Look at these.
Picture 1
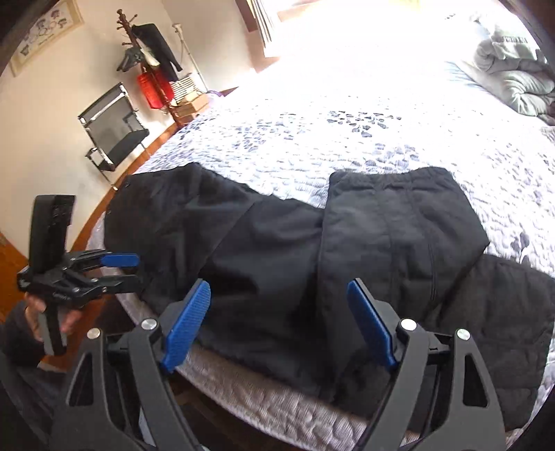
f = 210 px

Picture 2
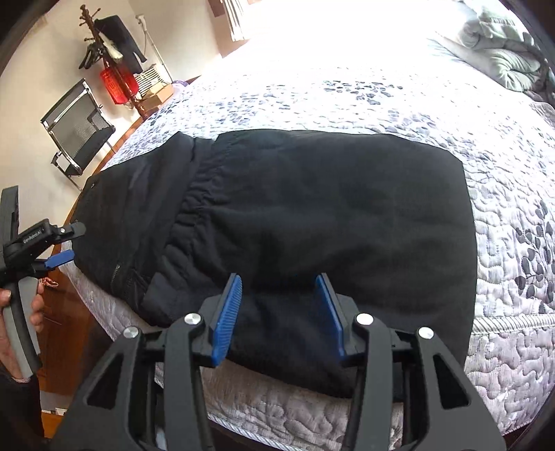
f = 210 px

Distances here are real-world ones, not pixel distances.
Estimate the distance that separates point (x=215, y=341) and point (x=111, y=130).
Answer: 189.0 centimeters
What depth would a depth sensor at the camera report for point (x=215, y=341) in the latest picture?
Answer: 7.0 centimeters
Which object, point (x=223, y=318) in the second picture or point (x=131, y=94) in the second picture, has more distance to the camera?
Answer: Point (x=131, y=94) in the second picture
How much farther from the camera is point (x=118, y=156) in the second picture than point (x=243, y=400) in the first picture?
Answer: 34.7 centimeters
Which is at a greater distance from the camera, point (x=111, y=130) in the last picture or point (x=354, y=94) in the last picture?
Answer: Point (x=111, y=130) in the last picture
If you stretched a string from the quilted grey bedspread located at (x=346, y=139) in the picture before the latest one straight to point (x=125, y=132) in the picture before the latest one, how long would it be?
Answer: 212.8 centimeters
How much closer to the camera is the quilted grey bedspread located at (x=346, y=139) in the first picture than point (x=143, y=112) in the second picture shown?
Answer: 122.5 centimeters
